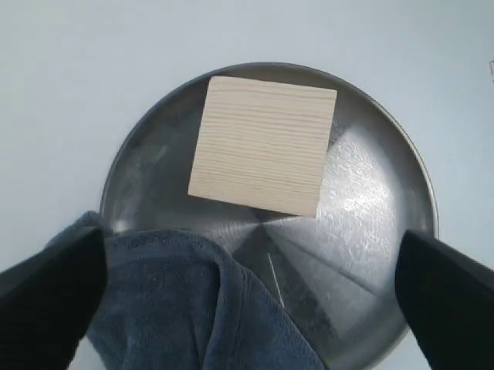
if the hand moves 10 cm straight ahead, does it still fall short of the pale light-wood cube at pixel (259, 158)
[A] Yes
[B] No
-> A
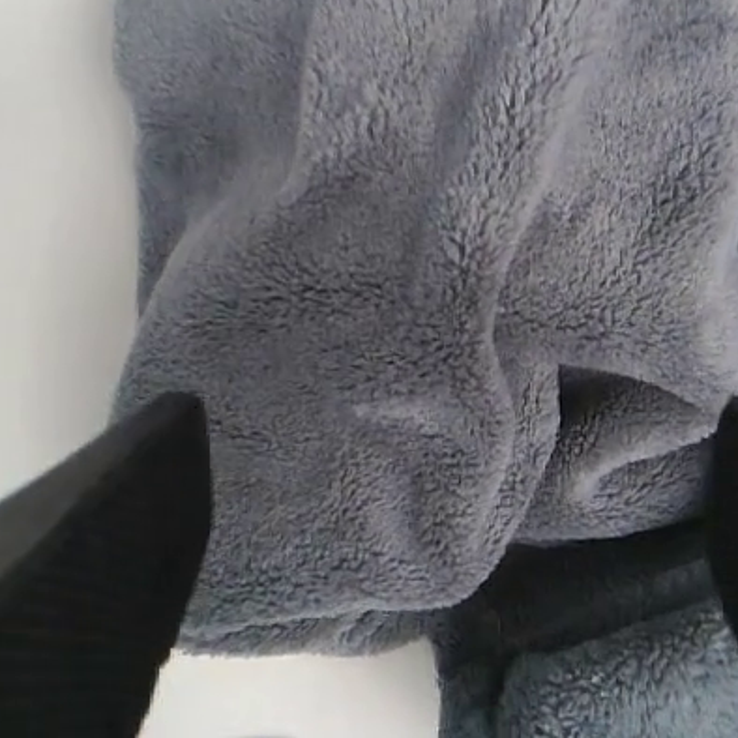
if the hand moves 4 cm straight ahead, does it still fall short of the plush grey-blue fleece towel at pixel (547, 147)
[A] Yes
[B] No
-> A
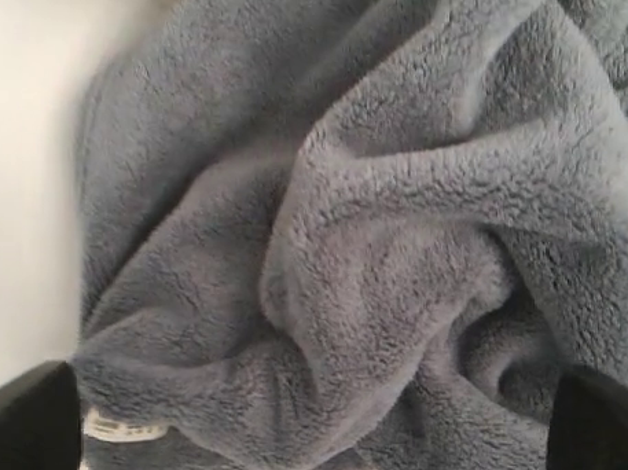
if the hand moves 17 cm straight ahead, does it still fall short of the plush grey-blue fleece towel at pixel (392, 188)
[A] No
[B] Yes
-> A
